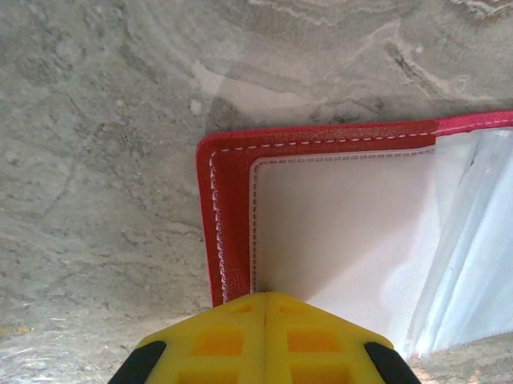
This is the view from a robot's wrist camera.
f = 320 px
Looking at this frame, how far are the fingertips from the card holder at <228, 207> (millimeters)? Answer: 36 millimeters.
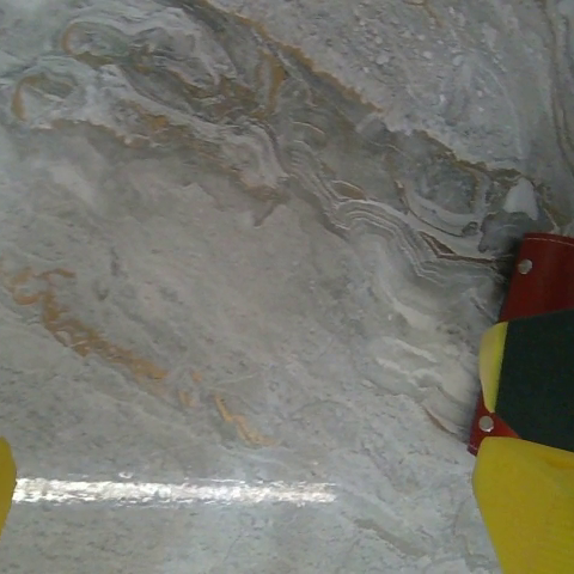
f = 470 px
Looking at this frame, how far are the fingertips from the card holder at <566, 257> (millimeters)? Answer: 184 millimeters.
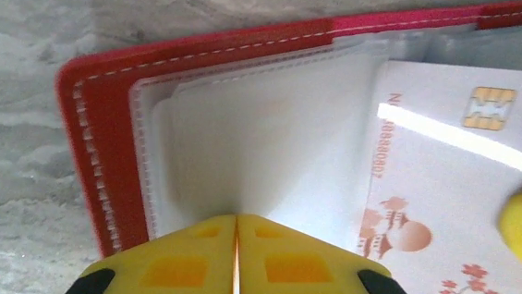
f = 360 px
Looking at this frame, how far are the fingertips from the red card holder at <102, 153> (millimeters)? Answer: 41 millimeters.
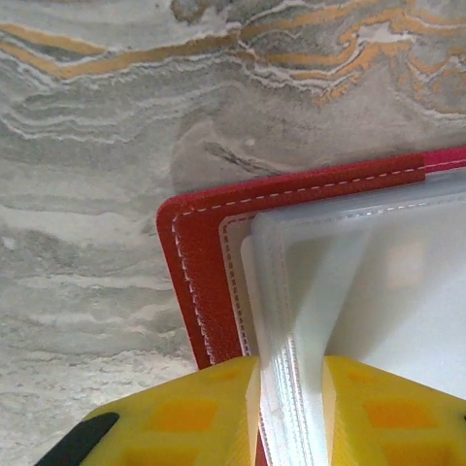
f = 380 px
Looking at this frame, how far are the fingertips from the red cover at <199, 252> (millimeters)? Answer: 38 millimeters.
